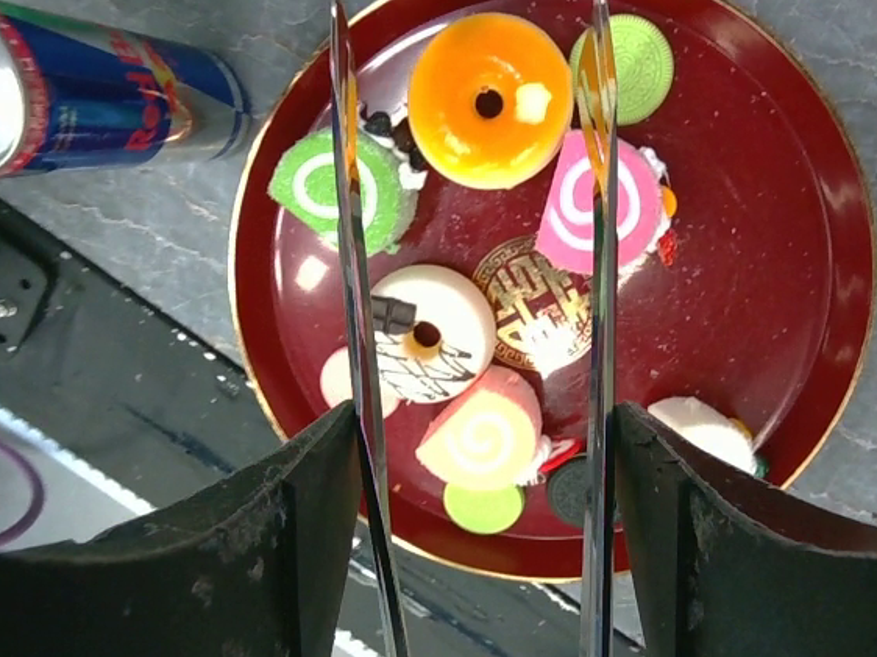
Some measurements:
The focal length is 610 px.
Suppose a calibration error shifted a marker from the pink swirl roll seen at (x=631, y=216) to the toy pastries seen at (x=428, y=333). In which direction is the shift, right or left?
left
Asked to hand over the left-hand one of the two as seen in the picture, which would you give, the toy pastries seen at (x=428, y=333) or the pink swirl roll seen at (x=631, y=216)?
the toy pastries
